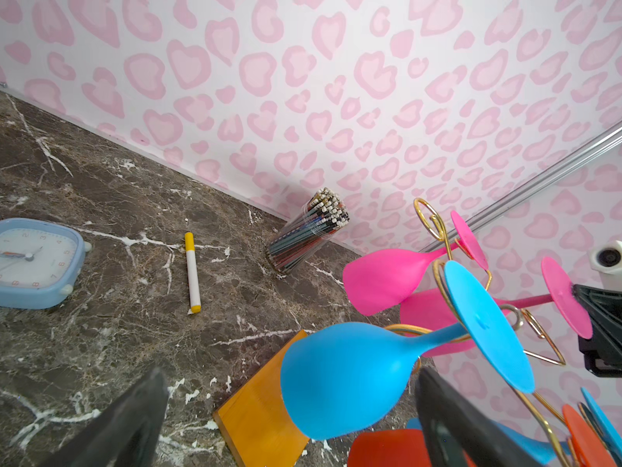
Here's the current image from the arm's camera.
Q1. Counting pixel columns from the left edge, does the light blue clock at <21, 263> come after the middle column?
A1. no

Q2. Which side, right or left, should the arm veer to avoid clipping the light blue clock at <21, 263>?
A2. right

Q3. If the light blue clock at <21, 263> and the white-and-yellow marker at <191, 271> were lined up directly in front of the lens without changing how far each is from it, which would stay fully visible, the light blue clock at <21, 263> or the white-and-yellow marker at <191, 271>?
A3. the light blue clock

